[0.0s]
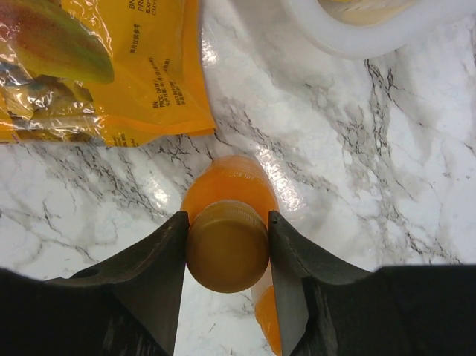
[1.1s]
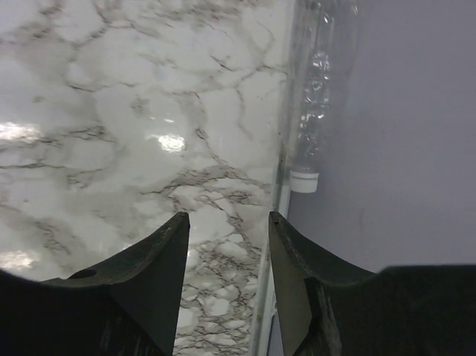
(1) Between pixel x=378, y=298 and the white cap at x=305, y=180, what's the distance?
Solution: 28.0 centimeters
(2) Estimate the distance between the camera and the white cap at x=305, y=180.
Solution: 31.1 centimeters
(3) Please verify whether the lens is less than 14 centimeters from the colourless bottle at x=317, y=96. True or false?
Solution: False
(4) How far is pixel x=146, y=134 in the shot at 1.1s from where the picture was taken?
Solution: 26.7 centimeters
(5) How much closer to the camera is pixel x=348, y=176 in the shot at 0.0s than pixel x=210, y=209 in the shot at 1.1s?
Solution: 4.3 centimeters
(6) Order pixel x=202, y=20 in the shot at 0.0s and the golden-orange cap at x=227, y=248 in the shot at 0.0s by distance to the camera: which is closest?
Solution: The golden-orange cap at x=227, y=248 in the shot at 0.0s
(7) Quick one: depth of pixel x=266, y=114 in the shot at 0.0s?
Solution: 24.0 centimeters
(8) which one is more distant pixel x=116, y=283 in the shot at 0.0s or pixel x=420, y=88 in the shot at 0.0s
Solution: Pixel x=420, y=88 in the shot at 0.0s
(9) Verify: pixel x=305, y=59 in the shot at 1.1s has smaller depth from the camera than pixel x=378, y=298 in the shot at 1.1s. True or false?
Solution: False
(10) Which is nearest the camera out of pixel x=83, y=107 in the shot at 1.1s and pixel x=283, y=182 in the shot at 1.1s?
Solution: Pixel x=83, y=107 in the shot at 1.1s
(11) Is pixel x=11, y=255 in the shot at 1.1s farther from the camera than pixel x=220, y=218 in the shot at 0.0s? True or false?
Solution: True
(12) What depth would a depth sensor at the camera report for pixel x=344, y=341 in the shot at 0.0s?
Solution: 4.8 centimeters
